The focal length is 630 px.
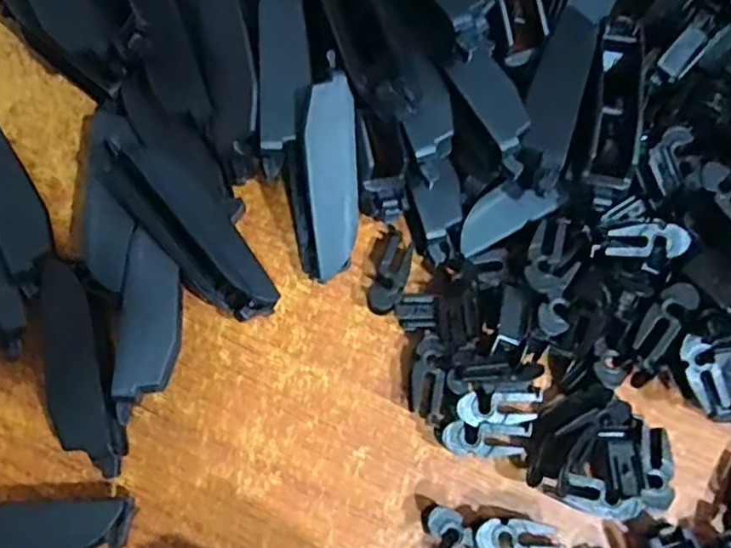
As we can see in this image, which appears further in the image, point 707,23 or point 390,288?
point 707,23

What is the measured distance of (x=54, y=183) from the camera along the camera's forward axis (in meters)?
0.229

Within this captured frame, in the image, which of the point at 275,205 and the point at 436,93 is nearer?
the point at 436,93

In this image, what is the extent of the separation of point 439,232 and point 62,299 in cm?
12.9

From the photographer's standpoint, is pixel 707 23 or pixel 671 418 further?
pixel 707 23

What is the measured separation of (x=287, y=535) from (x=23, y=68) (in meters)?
0.204

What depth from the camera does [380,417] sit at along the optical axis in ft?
0.707

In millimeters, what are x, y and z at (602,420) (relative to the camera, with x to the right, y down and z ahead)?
(77, 48, 210)

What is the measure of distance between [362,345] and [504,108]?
9.3 centimetres

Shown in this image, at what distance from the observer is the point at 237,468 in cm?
20.6

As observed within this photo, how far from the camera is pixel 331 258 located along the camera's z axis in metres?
0.215

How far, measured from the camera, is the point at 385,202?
0.215 metres

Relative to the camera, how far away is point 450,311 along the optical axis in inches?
8.42

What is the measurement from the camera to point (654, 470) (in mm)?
208

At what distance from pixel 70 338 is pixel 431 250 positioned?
0.124 metres

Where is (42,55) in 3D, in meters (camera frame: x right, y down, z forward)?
(-0.128, -0.087, 0.241)

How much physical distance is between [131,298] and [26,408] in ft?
0.172

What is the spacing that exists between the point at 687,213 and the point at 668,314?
3.8cm

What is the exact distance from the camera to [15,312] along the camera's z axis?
0.655 feet

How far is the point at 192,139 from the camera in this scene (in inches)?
8.20

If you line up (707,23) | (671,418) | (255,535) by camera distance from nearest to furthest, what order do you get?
(255,535) → (671,418) → (707,23)

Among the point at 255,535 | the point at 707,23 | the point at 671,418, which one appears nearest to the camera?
the point at 255,535

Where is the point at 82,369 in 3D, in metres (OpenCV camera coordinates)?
(-0.091, 0.031, 0.197)
